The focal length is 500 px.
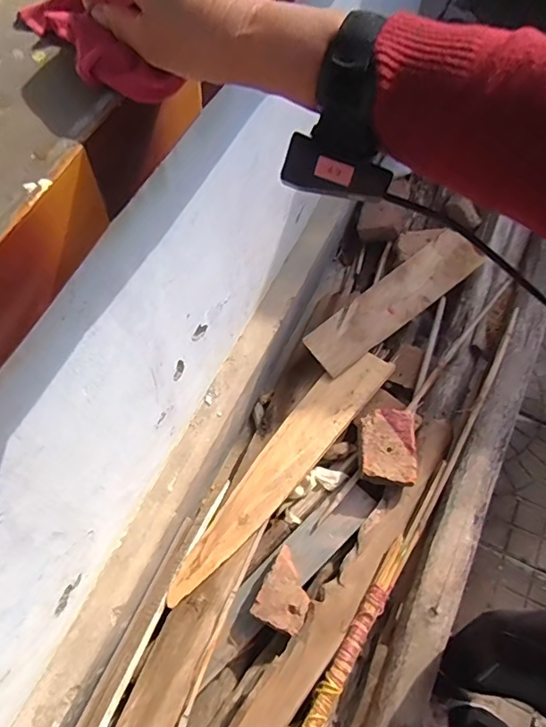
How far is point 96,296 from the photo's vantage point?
52.7 cm

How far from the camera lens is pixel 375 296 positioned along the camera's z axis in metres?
1.265

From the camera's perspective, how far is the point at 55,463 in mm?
581

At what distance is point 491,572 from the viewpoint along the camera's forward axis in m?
1.218

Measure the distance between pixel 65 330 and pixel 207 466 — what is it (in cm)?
55.7

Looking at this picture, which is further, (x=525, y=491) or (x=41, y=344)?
(x=525, y=491)

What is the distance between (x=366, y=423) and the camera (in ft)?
3.495

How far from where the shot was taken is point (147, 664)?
0.922 metres

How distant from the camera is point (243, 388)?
105.8 cm

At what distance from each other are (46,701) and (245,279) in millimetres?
807

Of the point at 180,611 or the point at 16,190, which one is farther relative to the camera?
the point at 180,611

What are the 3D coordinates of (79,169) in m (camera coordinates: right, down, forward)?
(-0.129, -0.128, 0.347)

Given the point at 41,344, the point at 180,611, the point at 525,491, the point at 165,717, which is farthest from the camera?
the point at 525,491

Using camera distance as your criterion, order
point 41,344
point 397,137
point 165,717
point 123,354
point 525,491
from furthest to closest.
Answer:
1. point 525,491
2. point 165,717
3. point 123,354
4. point 41,344
5. point 397,137

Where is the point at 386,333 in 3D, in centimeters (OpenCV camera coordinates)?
(27.3, -6.9, 121.9)

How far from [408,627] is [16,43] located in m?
0.980

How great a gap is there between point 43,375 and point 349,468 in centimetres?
72.7

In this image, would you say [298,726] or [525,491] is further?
[525,491]

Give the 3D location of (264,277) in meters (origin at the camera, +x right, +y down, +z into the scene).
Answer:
(-0.018, -0.188, 1.133)

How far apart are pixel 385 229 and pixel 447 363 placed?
16.63 inches

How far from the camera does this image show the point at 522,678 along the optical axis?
0.446m

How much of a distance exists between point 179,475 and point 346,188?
744mm

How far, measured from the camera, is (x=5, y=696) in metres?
0.697
